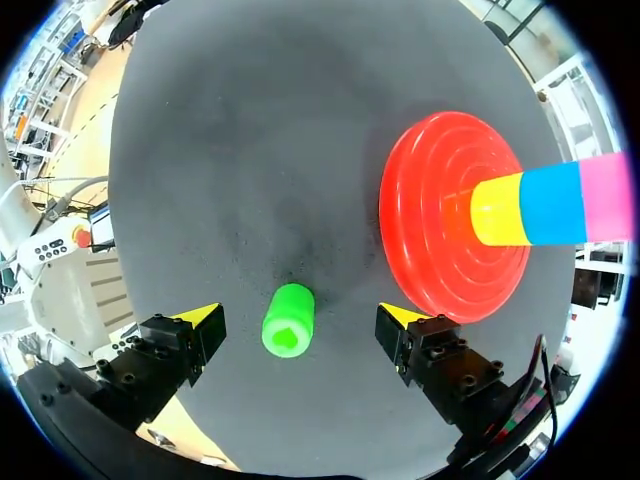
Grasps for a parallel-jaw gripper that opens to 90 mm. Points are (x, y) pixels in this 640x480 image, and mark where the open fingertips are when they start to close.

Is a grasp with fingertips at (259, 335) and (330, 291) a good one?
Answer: Yes

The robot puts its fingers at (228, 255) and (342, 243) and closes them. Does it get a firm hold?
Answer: No

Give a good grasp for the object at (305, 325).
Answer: [[253, 299], [331, 321]]

